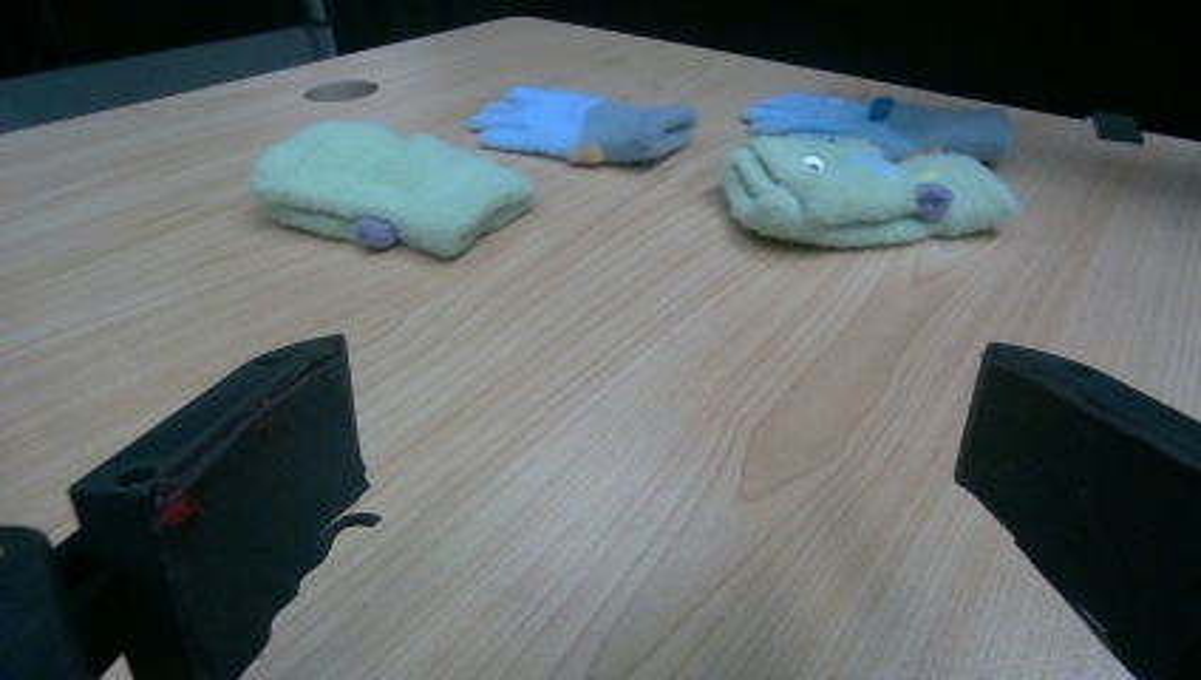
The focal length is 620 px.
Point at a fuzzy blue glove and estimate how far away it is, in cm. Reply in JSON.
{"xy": [582, 128], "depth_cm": 32.6}
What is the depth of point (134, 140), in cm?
35.3
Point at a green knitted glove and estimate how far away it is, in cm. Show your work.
Pixel: (355, 182)
Edge pixels: (261, 160), (512, 219)
Size in pixels = √((512 - 261)² + (219 - 160)²) = 258 px
Physical size ≈ 11.0 cm
Depth = focal length · physical size / size in pixels = 620 · 11.0 / 258 = 26.4 cm
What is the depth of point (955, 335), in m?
0.205
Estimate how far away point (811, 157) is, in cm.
26.0
